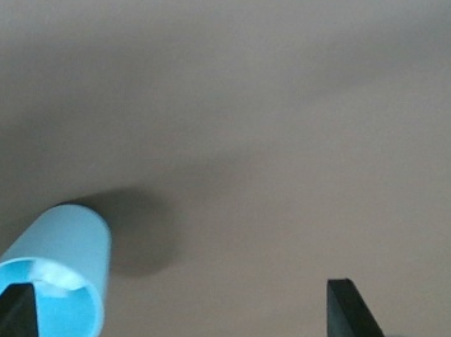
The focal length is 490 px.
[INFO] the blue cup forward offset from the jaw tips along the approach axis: 12 cm.
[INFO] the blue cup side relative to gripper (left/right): Left.
